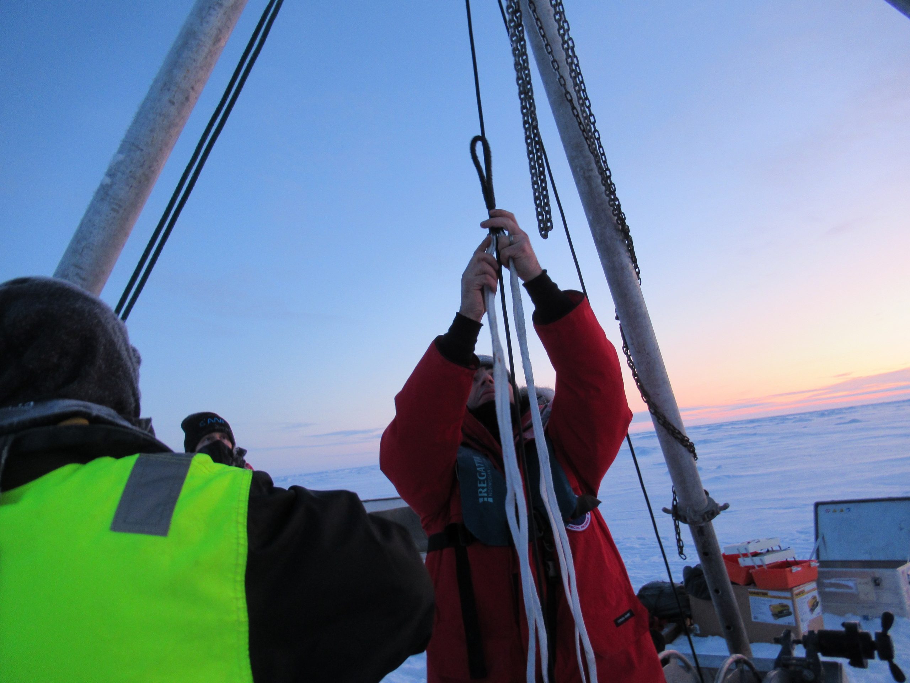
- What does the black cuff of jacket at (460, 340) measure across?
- 0.10 metres.
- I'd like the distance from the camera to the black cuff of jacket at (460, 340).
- 1.25 metres.
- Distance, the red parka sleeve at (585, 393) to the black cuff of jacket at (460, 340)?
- 0.30 metres.
